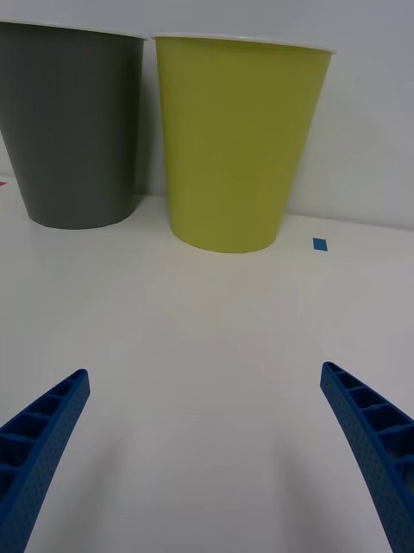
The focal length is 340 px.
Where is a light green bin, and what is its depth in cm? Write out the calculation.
Position in the image: (234, 143)
Edge pixels: (228, 253), (244, 41)
Apparent span = √((244 − 228)² + (253 − 41)²) = 213 px
Actual span ≈ 22.7 cm
Depth = focal length × actual span ÷ apparent span = 340 × 22.7 ÷ 213 = 36.2 cm
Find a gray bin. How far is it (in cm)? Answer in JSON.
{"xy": [72, 130], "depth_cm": 38.9}
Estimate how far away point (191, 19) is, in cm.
45.1
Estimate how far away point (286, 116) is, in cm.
34.9
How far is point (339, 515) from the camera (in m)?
0.190
